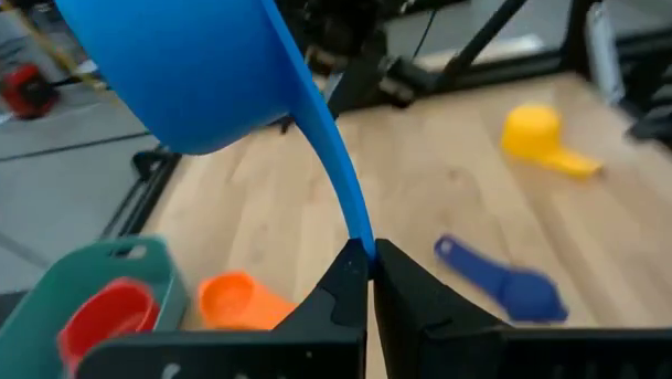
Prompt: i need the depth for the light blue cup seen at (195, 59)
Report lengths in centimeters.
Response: The camera is 9 centimeters from the light blue cup seen at (195, 59).

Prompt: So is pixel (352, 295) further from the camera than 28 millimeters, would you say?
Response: Yes.

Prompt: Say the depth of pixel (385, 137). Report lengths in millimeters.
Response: Roughly 591 millimeters from the viewpoint.

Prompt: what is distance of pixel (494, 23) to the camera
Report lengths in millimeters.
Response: Close to 566 millimeters.

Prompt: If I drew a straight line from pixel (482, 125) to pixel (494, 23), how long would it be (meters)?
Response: Around 0.16 meters, point to point.

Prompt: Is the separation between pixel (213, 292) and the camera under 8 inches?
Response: No.

